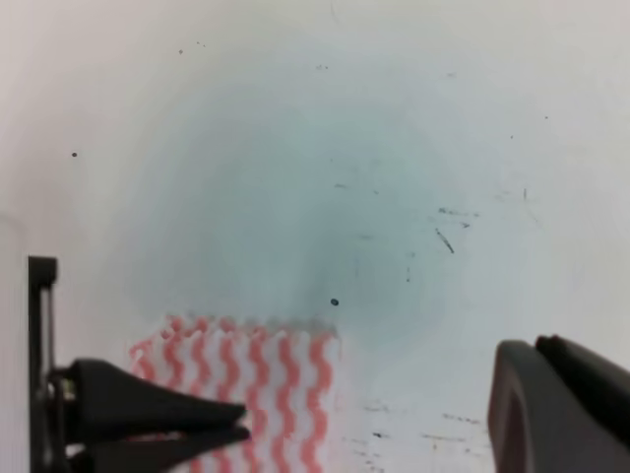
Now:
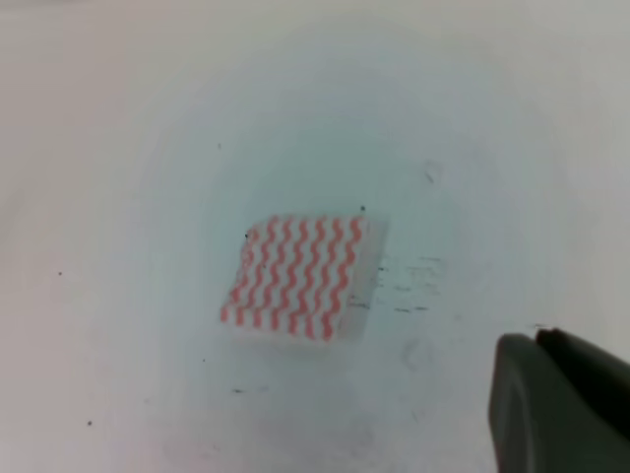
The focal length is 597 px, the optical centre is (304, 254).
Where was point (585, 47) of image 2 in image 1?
out of view
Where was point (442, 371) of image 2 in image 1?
out of view
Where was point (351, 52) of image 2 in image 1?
out of view
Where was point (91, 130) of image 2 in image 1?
out of view
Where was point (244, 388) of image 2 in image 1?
out of view
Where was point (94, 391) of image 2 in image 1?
out of view
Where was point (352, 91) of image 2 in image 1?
[289, 55]
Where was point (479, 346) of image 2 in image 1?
out of view
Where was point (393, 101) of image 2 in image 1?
[364, 83]
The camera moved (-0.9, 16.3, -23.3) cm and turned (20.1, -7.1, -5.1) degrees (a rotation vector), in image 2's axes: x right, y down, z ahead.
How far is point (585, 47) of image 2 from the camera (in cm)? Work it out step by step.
Match in image 1: out of view, so can't triangulate
Depth ≈ 51.7 cm
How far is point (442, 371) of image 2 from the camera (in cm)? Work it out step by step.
Match in image 1: out of view, so can't triangulate
Depth ≈ 39.5 cm
